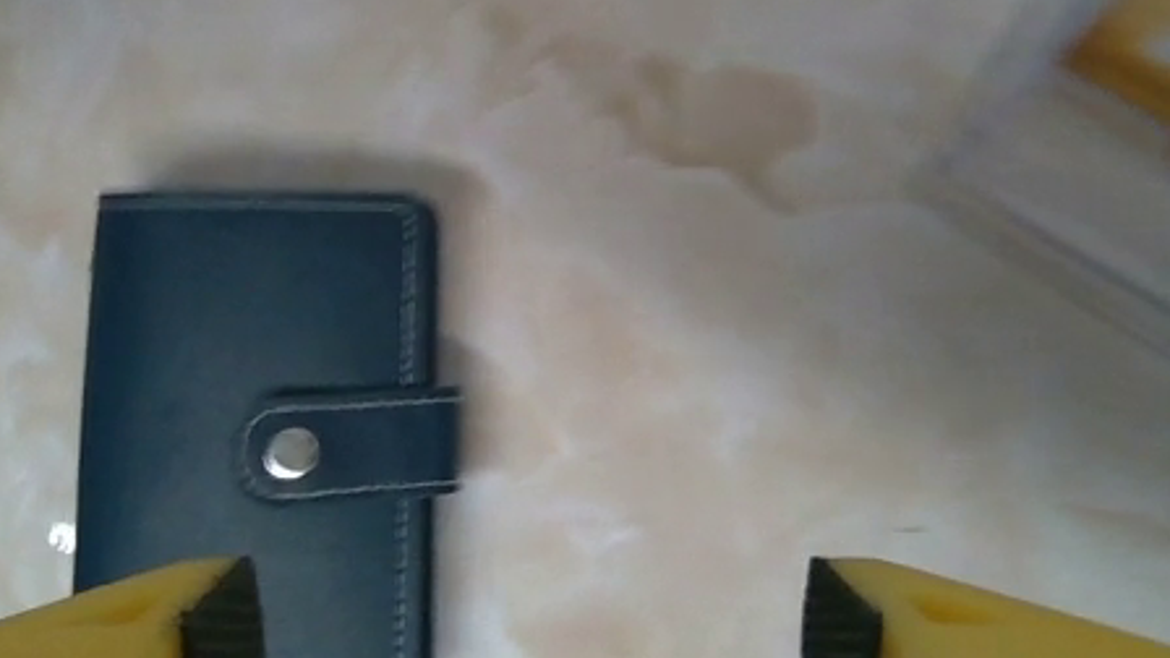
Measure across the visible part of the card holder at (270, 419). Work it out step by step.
True span ~ 7.9 cm
Edges: (81, 445), (456, 464)
Span in pixels = sqrt((456 - 81)**2 + (464 - 445)**2) = 375 px
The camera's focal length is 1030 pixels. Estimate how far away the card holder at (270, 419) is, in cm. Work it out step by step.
Depth = focal length * true span / span in pixels = 1030 * 7.9 / 375 = 21.7 cm
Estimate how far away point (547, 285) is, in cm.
22.1
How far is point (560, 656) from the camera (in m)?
0.212
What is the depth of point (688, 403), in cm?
21.4
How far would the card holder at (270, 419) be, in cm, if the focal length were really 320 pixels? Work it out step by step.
Depth = focal length * true span / span in pixels = 320 * 7.9 / 375 = 6.7 cm
